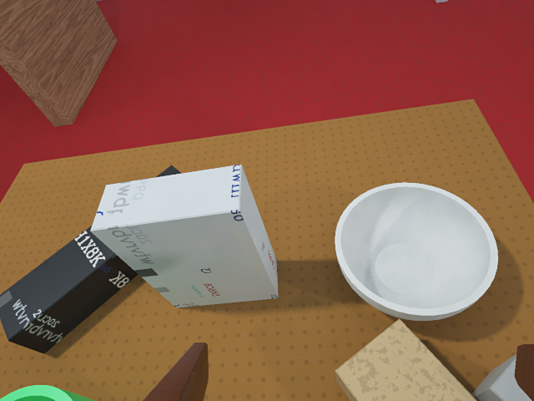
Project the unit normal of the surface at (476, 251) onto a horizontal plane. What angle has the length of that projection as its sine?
70 deg
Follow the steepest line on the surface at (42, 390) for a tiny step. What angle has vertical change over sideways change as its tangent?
1 deg
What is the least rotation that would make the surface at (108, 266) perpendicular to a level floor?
1 deg
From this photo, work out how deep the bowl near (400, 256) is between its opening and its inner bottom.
44 mm
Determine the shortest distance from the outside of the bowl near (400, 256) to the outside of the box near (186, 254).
52 mm
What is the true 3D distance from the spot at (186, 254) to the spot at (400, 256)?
177 mm
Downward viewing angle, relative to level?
51 deg
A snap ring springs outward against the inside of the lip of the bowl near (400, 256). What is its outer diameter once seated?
100 mm
